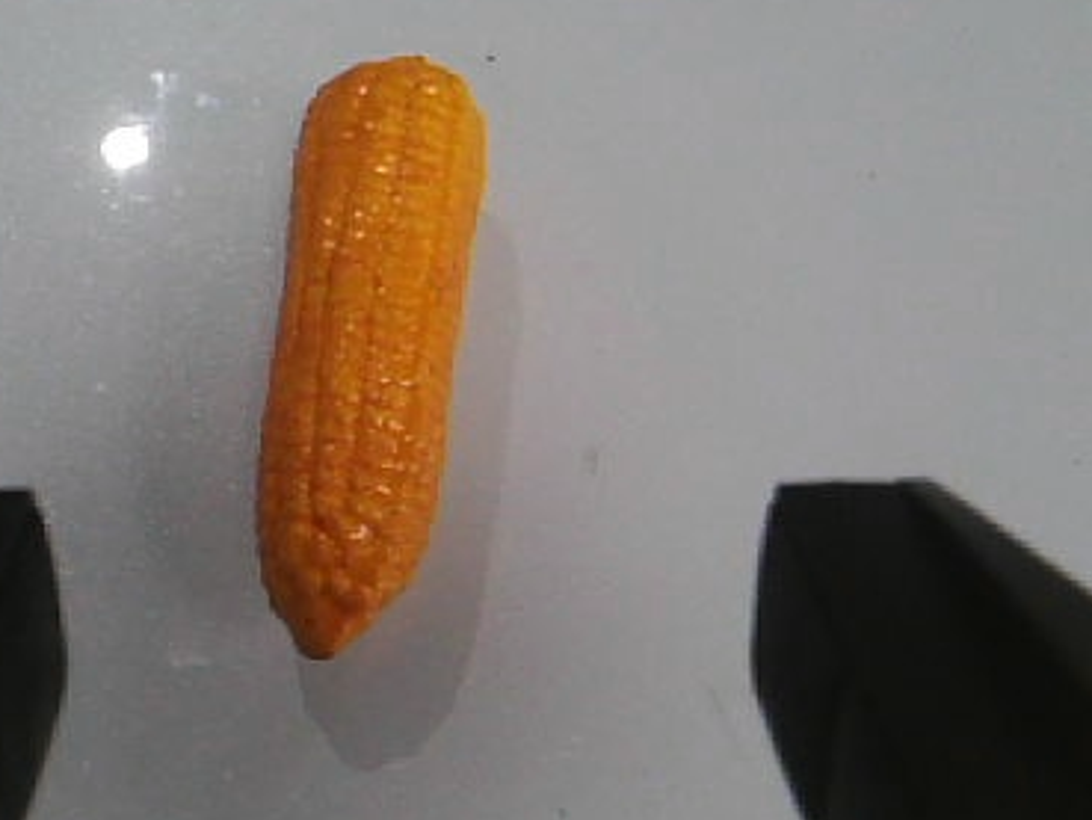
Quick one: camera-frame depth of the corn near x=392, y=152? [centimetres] 32
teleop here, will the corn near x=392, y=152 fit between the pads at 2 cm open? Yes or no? No
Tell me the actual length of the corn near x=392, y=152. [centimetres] 13
